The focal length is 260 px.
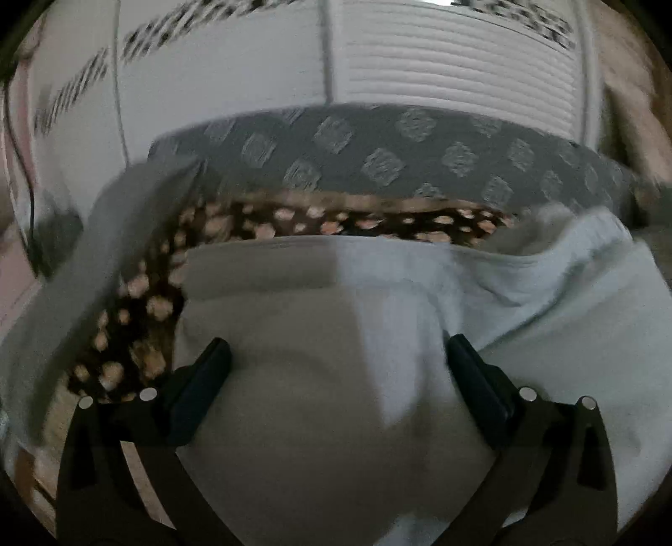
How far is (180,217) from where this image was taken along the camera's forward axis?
18.86 inches

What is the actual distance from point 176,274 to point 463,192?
66.8cm

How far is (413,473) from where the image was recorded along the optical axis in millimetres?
66

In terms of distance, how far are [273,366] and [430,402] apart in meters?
0.066

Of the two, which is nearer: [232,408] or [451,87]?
[232,408]

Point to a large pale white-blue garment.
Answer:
[524, 311]

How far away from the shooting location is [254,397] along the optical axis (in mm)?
90

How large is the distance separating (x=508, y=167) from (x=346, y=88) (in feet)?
1.870

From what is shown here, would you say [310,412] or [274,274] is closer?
[310,412]

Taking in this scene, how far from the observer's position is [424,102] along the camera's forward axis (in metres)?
0.700

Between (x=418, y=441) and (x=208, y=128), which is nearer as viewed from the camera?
(x=418, y=441)

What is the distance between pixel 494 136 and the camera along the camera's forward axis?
0.507 m

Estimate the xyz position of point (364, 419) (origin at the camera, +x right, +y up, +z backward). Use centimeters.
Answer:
(1.1, -5.6, -8.5)

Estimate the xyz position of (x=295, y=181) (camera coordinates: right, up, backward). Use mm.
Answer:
(-104, 229, -643)

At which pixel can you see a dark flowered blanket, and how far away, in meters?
[138, 302], 0.332 meters

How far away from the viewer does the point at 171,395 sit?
0.066 meters

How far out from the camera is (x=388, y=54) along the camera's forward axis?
0.624 metres

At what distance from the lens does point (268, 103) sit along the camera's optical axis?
0.769m

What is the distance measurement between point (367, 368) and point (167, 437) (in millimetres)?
80
